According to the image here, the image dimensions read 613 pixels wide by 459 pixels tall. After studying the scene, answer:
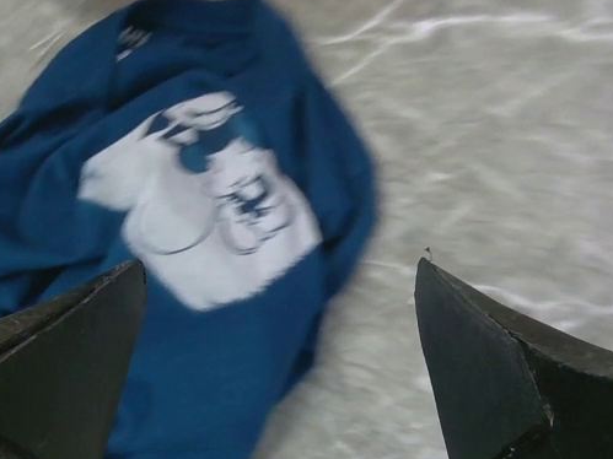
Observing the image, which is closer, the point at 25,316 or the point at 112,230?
the point at 25,316

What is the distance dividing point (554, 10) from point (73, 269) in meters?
0.36

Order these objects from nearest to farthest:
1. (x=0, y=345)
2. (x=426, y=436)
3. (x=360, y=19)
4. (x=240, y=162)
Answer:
(x=0, y=345)
(x=240, y=162)
(x=426, y=436)
(x=360, y=19)

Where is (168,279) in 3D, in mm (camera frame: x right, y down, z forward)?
(-76, 28, 267)

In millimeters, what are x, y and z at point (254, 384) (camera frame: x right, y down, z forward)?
(-30, 89, 279)

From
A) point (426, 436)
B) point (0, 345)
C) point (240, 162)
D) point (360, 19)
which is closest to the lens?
point (0, 345)

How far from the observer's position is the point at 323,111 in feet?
1.03

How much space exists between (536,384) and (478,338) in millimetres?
23

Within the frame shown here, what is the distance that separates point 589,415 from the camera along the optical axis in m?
0.06

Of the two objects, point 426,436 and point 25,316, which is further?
point 426,436

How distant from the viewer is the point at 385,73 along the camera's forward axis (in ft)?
1.09

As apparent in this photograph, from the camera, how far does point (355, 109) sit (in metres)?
0.33

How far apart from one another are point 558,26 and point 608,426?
0.33m

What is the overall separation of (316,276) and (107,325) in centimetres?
17.1

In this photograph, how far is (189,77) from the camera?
0.31 meters

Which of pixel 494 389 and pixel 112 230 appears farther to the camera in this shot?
pixel 112 230

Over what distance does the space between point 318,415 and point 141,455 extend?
11.3cm

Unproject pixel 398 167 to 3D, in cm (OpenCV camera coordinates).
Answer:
(6.2, -4.2, 32.7)

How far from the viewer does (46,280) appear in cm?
31.3

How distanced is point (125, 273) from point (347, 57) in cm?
25.5

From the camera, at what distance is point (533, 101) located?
317 mm

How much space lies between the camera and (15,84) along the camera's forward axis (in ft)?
1.22

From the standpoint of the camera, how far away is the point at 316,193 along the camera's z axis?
0.29 meters
